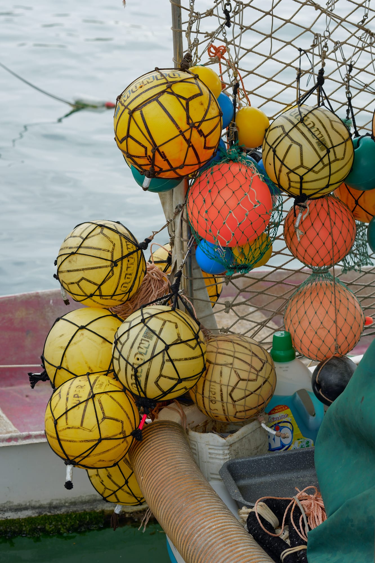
* **the detergent bottle @ <291, 399> actual length:** 0.30 metres
* **depth at the pale yellow ball @ <234, 379>:** 1.92 metres
* **depth reading for the yellow ball with orange stain @ <168, 124>:** 1.70 metres
